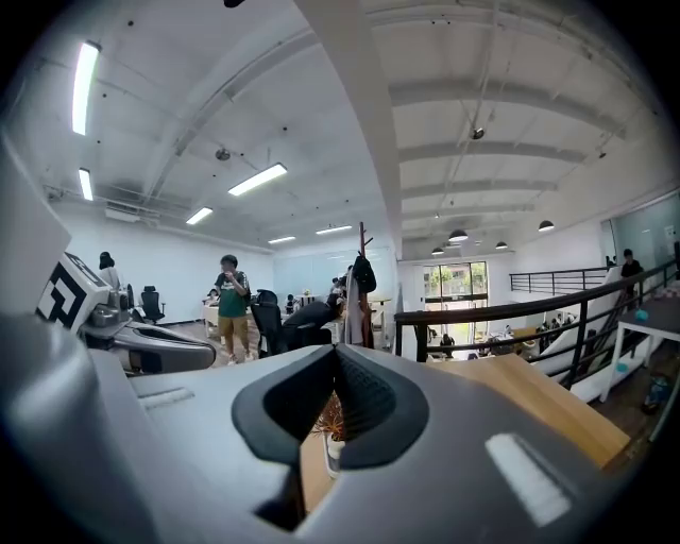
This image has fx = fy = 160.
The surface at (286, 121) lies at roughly 6 ft from the camera.
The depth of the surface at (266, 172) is 7 ft.
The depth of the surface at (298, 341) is 5 ft.
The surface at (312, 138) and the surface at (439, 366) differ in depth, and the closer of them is the surface at (439, 366).
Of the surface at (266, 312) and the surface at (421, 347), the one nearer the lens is the surface at (421, 347).
